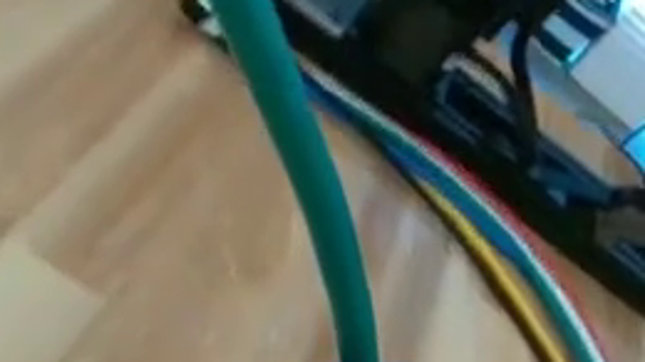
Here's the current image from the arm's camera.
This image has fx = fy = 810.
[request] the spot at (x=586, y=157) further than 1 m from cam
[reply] Nope
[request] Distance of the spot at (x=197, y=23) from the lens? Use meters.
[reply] Approx. 0.410 m
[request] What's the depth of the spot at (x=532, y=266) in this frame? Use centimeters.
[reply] Approx. 43.0 cm
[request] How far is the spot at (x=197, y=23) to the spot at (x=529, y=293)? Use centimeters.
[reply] Approx. 22.0 cm
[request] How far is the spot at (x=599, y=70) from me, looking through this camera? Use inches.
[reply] Approx. 121.5 in
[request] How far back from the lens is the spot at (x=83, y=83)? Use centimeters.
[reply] Approx. 33.8 cm
